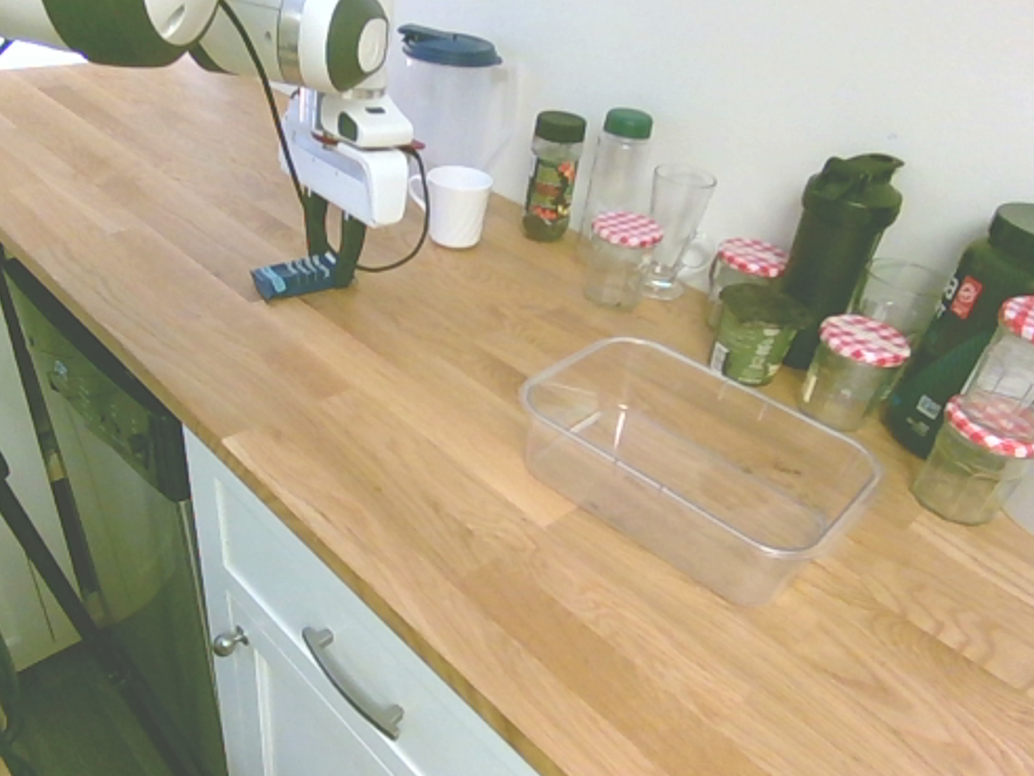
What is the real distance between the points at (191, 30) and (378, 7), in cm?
40.3
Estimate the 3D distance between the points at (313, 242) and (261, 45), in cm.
27.0
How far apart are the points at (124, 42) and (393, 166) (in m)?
0.480
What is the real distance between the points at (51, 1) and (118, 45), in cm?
2.9
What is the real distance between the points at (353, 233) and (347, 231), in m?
0.007
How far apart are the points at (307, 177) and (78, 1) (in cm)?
58.1
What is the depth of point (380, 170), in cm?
81.3
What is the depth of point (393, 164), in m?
0.821
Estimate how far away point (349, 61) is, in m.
0.716
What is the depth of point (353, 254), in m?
0.911
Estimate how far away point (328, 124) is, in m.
0.818
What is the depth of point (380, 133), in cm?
80.0
